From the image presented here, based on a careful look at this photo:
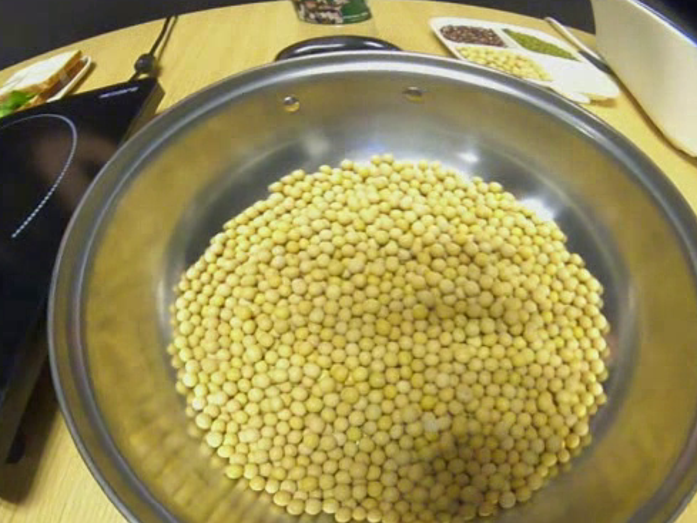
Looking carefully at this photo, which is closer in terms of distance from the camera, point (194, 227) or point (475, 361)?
point (475, 361)

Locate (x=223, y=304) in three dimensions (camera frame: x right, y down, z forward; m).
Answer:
(-0.054, 0.021, 0.190)

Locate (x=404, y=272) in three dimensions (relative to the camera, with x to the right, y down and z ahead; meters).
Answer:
(0.024, 0.005, 0.196)

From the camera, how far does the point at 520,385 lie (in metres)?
0.168

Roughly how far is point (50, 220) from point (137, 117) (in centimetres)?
10.2

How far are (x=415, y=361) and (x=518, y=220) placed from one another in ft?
0.311

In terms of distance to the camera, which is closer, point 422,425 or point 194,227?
point 422,425

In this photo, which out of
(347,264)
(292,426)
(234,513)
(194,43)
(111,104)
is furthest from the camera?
(194,43)

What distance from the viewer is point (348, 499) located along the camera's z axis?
0.141 metres

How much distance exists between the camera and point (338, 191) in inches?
8.84

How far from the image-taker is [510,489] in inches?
5.63

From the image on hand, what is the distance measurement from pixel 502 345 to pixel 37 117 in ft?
1.165

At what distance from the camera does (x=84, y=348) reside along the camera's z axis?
0.135m

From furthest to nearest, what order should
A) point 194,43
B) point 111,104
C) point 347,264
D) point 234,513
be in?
point 194,43 → point 111,104 → point 347,264 → point 234,513

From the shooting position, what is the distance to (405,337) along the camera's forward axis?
180mm

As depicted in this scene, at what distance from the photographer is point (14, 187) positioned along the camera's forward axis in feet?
0.753

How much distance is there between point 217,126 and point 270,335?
0.374ft

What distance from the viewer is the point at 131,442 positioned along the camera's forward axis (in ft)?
0.408

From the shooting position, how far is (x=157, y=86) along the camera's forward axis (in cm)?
29.1

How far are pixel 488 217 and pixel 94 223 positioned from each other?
174 millimetres

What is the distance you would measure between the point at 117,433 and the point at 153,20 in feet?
2.349

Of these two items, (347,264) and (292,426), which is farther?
(347,264)

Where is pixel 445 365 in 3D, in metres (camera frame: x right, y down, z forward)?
(0.039, 0.042, 0.172)
